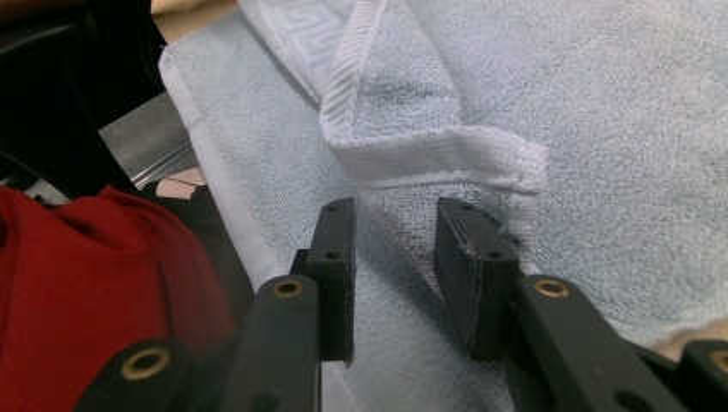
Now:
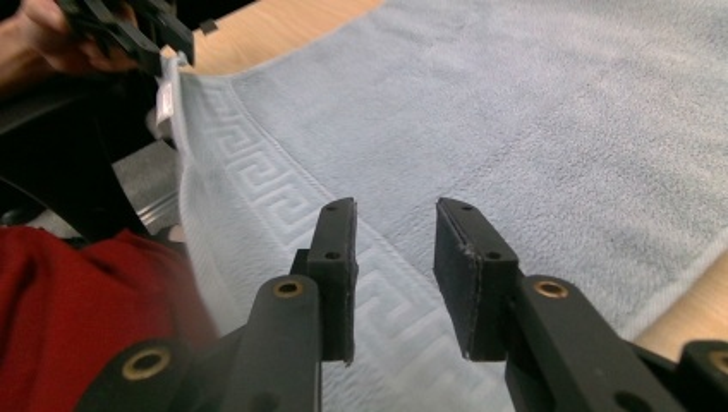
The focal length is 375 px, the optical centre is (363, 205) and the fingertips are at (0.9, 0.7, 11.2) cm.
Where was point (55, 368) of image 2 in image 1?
[25, 339]
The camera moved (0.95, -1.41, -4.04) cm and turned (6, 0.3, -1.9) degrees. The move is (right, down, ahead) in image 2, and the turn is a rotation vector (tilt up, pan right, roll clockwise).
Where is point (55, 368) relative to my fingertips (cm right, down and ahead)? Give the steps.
Same point in image 1: (25, 339)
Lens distortion: small
Corrected for the turn = (25, 339) rotated by (-6, -0.3, 1.9) degrees = (2, 374)
Disparity in x = 2 - 55 = -53 px
Pixels from centre = 2 - 363 = -361 px
Depth = (focal length × move right - pixels from centre × move ahead) / disparity = (375 × 0.95 - (-361) × (-4.04)) / (-53) = (356.25 - 1458.44) / (-53) = -1102.19 / (-53) = 20.8 cm
Right of the camera ≈ -17.3 cm
Down from the camera ≈ 9.1 cm
From the fingertips = (right, down, depth) - fingertips = (-17.3, 9.1, 20.8) - (0.9, 0.7, 11.2) = (-18.2, 8.4, 9.6) cm
Between the fingers? no
